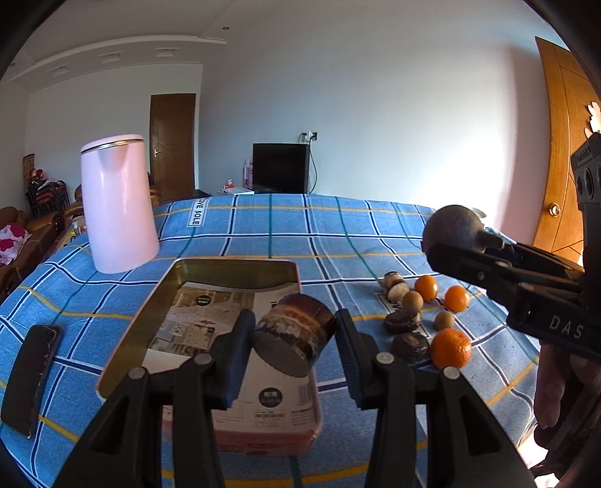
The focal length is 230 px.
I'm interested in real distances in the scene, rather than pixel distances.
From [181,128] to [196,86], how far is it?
915mm

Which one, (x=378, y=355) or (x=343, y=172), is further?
(x=343, y=172)

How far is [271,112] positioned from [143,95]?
2.765m

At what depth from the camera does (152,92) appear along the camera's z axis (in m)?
2.648

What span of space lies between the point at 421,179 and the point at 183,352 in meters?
1.390

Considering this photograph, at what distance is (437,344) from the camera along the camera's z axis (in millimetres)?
178

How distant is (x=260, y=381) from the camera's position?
0.556 feet

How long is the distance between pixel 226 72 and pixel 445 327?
12.192 feet

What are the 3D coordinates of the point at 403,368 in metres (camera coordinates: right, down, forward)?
(0.040, 0.040, 0.069)

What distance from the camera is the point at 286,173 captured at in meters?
1.798

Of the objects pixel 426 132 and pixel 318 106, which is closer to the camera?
pixel 426 132

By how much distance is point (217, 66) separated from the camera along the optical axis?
2.564 meters

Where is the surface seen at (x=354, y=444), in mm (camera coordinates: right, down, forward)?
(43, 134, 119)

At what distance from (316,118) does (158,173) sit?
324.2 cm

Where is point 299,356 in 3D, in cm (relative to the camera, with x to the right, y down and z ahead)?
(0.2, 4.1, 8.8)

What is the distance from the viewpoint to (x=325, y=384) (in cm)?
17.0

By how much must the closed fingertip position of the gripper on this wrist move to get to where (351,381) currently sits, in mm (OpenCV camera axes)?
(23, 14, -52)

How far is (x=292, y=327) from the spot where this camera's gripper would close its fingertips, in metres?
0.037

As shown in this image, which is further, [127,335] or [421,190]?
[421,190]

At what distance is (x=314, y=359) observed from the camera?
93 mm

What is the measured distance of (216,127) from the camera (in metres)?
2.972

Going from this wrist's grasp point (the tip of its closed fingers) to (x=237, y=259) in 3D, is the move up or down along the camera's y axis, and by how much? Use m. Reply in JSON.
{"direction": "up", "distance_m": 0.031}

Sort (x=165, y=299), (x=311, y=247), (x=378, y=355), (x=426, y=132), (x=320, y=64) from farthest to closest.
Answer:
(x=320, y=64)
(x=426, y=132)
(x=311, y=247)
(x=165, y=299)
(x=378, y=355)

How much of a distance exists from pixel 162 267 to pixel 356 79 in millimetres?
1666

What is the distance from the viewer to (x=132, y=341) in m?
0.150

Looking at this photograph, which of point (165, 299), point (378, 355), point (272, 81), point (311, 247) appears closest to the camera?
point (378, 355)

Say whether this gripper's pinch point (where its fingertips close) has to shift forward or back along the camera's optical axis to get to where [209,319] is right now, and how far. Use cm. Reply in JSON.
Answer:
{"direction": "forward", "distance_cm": 10.0}
